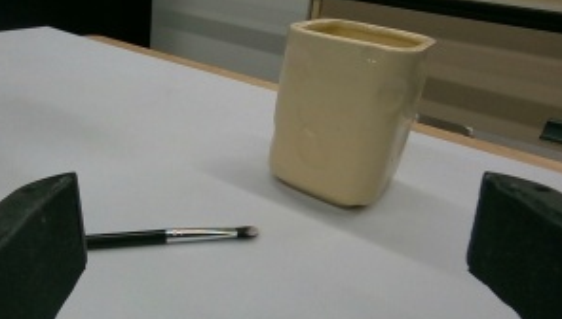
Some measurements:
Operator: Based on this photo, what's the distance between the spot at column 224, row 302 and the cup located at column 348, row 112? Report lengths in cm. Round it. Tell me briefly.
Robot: 13 cm
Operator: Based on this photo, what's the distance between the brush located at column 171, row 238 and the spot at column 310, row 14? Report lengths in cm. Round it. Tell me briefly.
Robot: 140 cm
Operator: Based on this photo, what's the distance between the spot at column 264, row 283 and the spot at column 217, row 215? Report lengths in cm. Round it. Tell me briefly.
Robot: 6 cm
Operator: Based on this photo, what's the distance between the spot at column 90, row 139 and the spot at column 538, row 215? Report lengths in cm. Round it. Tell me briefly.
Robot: 31 cm
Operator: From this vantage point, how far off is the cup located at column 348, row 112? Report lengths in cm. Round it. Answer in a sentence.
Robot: The cup located at column 348, row 112 sits about 25 cm away.
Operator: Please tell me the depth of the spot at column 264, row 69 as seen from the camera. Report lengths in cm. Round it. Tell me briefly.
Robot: 165 cm.
